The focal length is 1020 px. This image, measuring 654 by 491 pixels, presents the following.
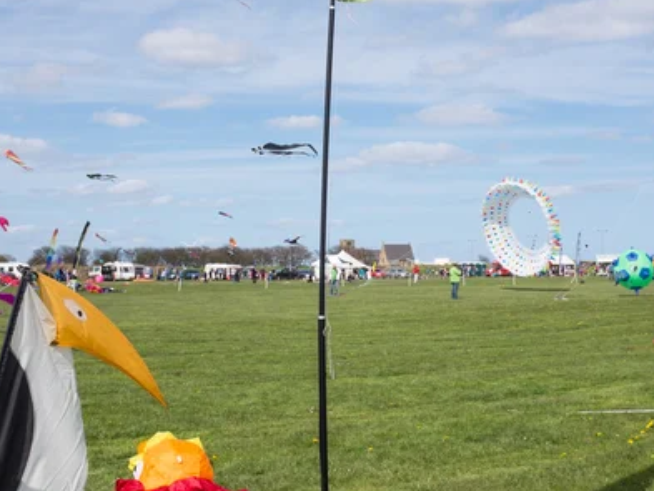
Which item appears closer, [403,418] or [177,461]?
[177,461]

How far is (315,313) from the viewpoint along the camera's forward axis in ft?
113

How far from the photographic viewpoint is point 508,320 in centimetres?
2938

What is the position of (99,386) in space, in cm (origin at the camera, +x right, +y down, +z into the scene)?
(-358, 223, 1626)

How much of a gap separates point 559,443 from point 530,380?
16.3ft

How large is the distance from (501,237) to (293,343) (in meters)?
37.5

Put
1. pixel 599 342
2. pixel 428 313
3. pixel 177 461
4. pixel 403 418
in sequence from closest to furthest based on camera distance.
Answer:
pixel 177 461 → pixel 403 418 → pixel 599 342 → pixel 428 313

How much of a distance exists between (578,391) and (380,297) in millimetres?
32948

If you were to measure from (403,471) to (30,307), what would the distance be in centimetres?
565

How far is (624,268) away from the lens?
137 ft

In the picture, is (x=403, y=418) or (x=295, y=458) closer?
(x=295, y=458)

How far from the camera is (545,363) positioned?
18376 mm

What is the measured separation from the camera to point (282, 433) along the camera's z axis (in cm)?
1219

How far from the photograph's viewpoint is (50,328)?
209 inches

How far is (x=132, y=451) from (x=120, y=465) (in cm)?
66

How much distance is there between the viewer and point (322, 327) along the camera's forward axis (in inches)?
240

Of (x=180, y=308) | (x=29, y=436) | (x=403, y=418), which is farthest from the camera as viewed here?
(x=180, y=308)

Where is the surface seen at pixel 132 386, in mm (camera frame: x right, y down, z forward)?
(-3098, 2255, 16441)

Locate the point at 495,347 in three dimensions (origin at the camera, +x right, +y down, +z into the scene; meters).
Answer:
(3.62, 2.19, 21.91)

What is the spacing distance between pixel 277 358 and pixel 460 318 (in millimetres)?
11502

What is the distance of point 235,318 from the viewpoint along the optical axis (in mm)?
32664

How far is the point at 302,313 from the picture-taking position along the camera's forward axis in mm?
34775

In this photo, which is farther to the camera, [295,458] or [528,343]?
[528,343]
